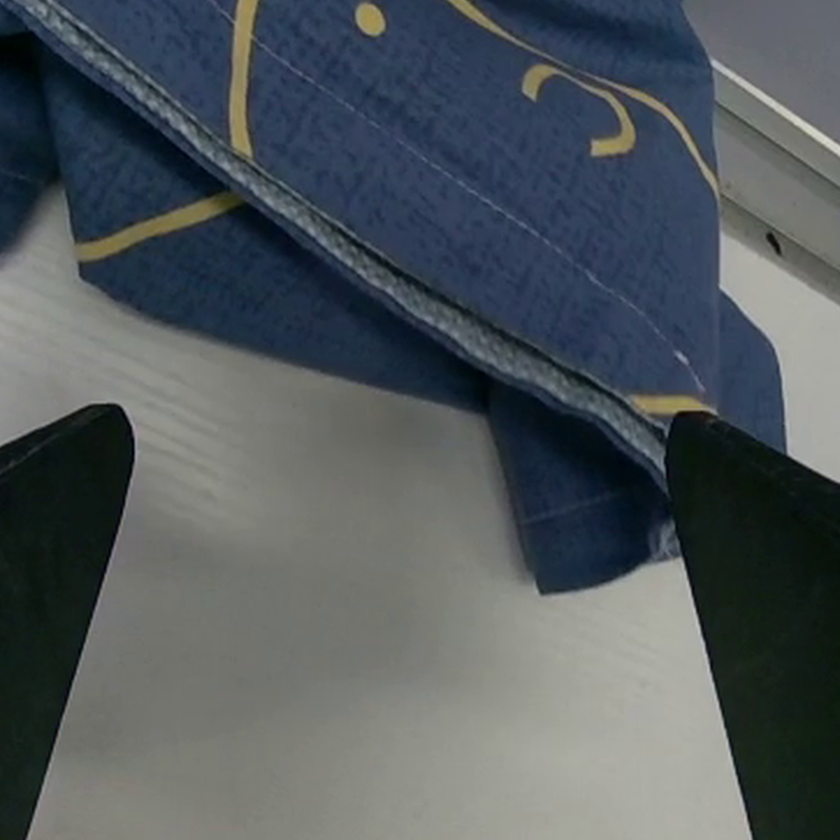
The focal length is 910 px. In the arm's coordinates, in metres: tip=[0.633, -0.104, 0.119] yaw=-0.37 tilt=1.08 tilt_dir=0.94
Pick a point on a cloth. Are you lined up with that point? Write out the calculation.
Cloth: at (356, 80)
Where the gripper would land if it went straight down: (267, 437)
Error right in the image ~ 0.000 m
Error up in the image ~ 0.067 m
Image right, in the arm's axes = (cos(yaw), sin(yaw)) = (cos(-0.37), sin(-0.37)) = (0.932, -0.362)
Image up, in the arm's axes = (-sin(yaw), cos(yaw)) = (0.362, 0.932)
Move = error right * image right + error up * image up = 0.000 * (0.932, -0.362) + 0.067 * (0.362, 0.932) = (0.024, 0.062) m
Target = tip + move = (0.633, -0.104) + (0.024, 0.062) = (0.657, -0.042) m
Length of the move = sqrt(0.024**2 + 0.062**2) = 0.066 m
Lined up (within 0.02 m)? 0.066 >= 0.02, so no
